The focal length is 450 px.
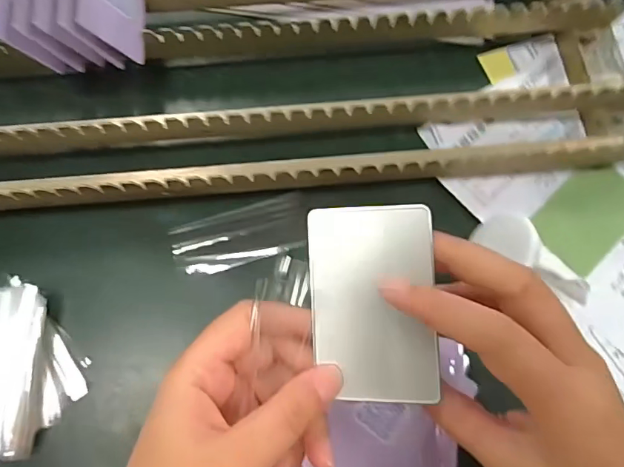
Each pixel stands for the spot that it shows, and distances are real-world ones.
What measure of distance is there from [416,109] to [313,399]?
0.669 feet

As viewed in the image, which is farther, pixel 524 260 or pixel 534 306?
pixel 524 260

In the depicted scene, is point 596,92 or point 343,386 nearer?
point 343,386

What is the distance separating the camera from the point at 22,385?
26.4cm

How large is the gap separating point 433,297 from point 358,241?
0.040 m

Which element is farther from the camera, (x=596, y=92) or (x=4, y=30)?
(x=596, y=92)

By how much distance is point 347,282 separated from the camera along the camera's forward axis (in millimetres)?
210

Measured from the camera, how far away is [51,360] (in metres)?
0.282

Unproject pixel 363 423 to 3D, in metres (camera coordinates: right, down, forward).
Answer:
(0.029, 0.114, 0.284)

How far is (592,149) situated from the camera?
0.308m

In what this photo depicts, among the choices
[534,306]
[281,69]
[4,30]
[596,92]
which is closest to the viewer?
[534,306]

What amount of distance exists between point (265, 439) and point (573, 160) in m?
0.260

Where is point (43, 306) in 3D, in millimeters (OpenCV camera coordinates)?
(-174, 47, 275)

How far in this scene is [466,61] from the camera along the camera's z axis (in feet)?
1.223

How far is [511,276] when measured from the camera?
199mm

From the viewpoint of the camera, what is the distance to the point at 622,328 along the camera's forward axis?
326mm

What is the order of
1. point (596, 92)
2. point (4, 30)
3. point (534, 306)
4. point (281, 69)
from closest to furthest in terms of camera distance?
point (534, 306), point (4, 30), point (596, 92), point (281, 69)

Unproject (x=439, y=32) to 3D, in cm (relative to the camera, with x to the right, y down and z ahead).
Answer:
(9.0, -14.7, 33.7)

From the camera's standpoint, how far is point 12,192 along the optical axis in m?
0.261

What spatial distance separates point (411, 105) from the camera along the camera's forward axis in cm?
30.7

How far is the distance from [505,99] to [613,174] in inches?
4.37

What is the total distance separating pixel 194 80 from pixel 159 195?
11.6 centimetres

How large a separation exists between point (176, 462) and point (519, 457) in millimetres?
143
